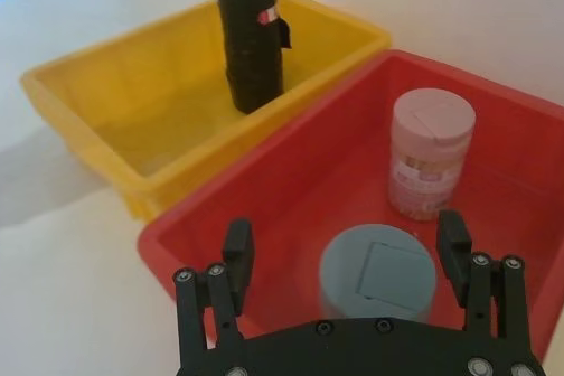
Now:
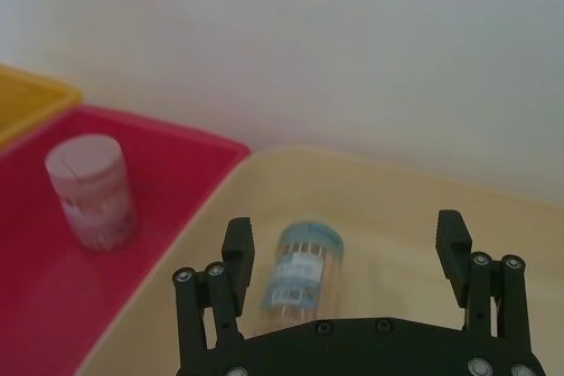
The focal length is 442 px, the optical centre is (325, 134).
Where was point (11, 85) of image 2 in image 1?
[315, 19]
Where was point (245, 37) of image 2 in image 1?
out of view
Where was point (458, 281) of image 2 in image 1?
on the gripper
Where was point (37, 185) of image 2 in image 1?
[350, 131]
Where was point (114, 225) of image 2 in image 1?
[442, 196]
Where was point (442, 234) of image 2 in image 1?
on the gripper
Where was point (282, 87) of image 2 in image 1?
out of view
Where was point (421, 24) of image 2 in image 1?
out of view
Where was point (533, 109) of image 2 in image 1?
out of view
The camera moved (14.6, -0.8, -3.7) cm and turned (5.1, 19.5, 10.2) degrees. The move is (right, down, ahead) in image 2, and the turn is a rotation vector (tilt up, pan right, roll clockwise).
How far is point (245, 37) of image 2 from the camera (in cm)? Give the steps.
Same point in image 1: out of view, so can't triangulate
Depth by eye ≈ 38.8 cm
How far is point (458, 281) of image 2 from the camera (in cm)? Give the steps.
Same point in image 1: it moves with the camera, so can't triangulate
Depth by eye ≈ 15.0 cm
